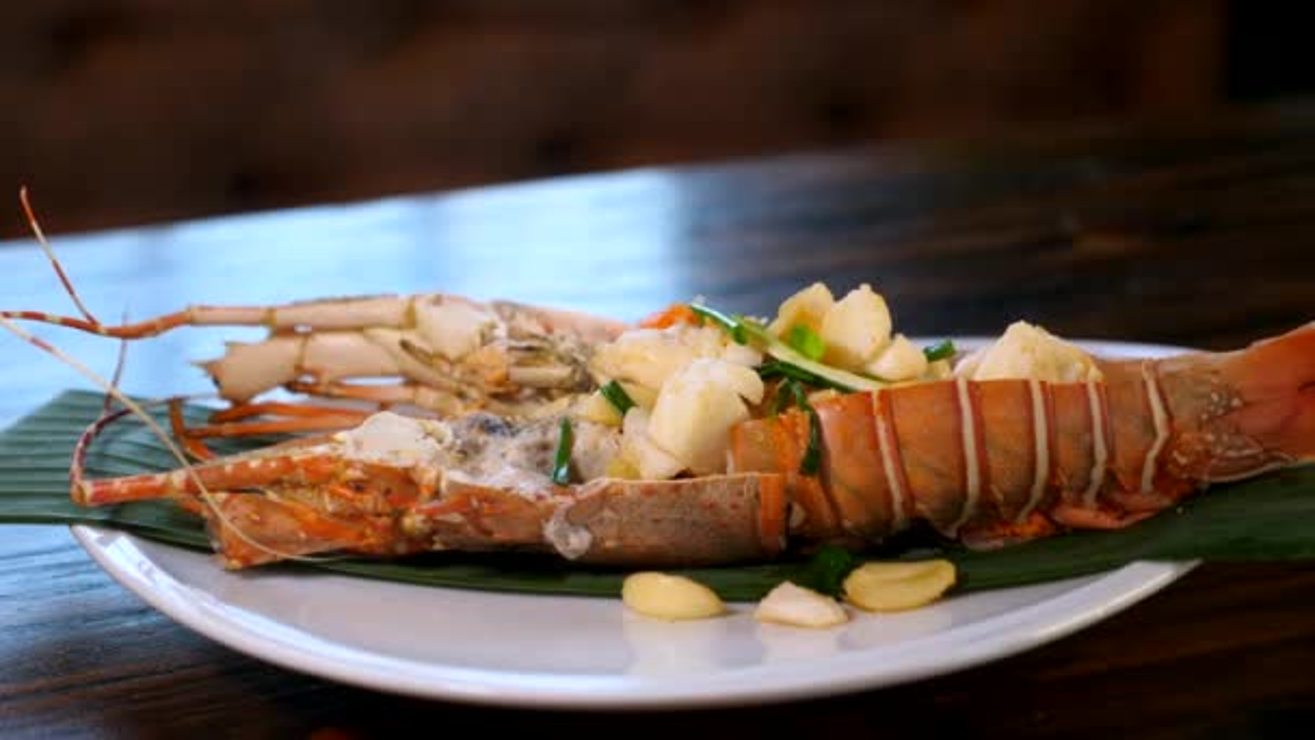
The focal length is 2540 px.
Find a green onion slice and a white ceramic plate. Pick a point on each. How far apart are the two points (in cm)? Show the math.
Green onion slice: at (788, 353), depth ≈ 65.6 cm
White ceramic plate: at (600, 635), depth ≈ 59.2 cm
Difference in the image plane ≈ 8.1 cm
Depth difference = 65.6 - 59.2 = 6.4 cm
Total distance = √(difference in the image plane² + depth difference²) = √(8.1² + 6.4²) = 10.3 cm
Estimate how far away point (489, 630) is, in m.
0.60
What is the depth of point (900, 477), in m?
0.64
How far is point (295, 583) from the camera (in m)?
0.62
